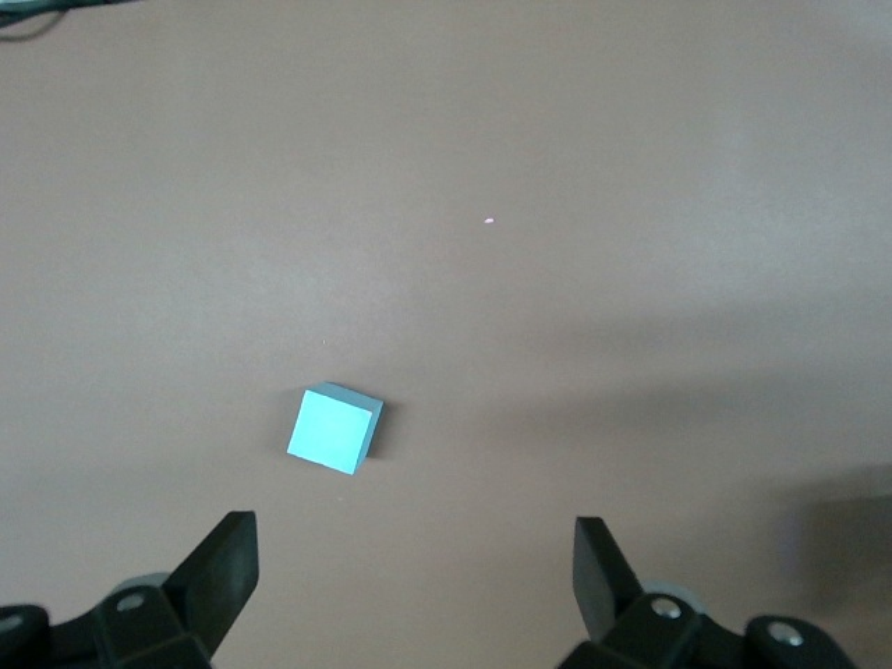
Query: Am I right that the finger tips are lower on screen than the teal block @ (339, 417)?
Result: yes
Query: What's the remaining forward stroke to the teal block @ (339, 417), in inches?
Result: 12.0in
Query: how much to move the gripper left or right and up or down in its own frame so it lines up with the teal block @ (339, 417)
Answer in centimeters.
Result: 8.7cm to the left, 3.2cm down
